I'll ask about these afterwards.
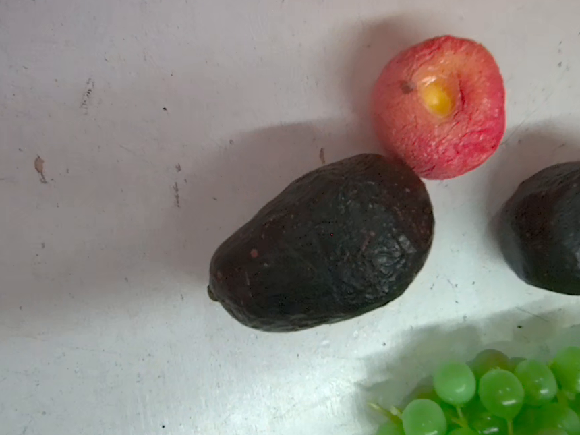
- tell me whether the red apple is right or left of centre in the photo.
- right
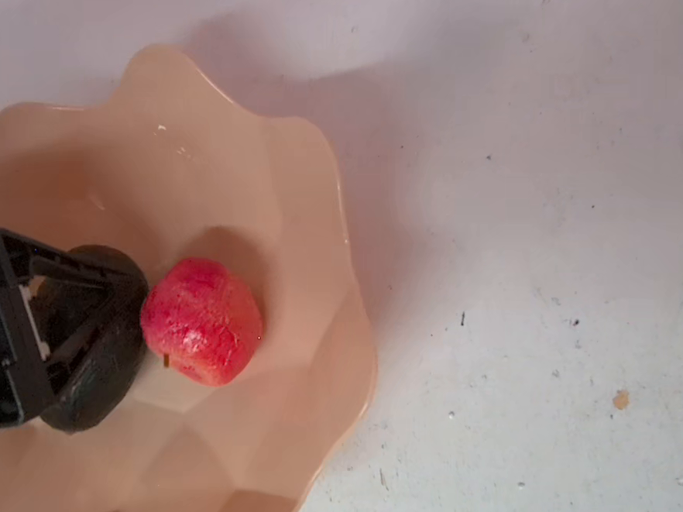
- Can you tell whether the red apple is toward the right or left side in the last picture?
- left
